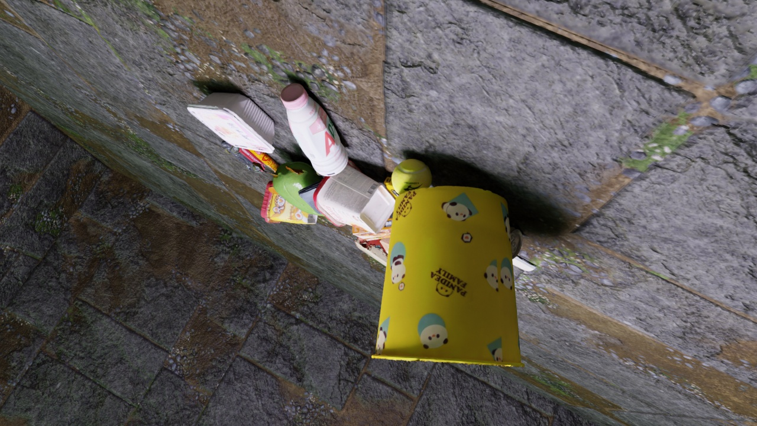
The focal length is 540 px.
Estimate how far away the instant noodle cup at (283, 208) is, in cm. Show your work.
Edges: (266, 185), (316, 222)
Physical size ≈ 16.2 cm
Apparent size = √((316 - 266)² + (222 - 185)²) = 62 px
Distance from the camera = focal length · physical size / apparent size = 540 · 16.2 / 62 = 141.1 cm
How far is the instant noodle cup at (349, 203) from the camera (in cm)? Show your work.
Edges: (320, 182), (387, 220)
Physical size ≈ 14.9 cm
Apparent size = √((387 - 320)² + (220 - 182)²) = 77 px
Distance from the camera = focal length · physical size / apparent size = 540 · 14.9 / 77 = 104.5 cm
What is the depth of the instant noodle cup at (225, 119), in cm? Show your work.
Edges: (205, 96), (273, 151)
Physical size ≈ 17.4 cm
Apparent size = √((273 - 205)² + (151 - 96)²) = 87 px
Distance from the camera = focal length · physical size / apparent size = 540 · 17.4 / 87 = 108.0 cm
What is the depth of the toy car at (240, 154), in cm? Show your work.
Edges: (220, 143), (265, 172)
Physical size ≈ 12.9 cm
Apparent size = √((265 - 220)² + (172 - 143)²) = 54 px
Distance from the camera = focal length · physical size / apparent size = 540 · 12.9 / 54 = 129.0 cm
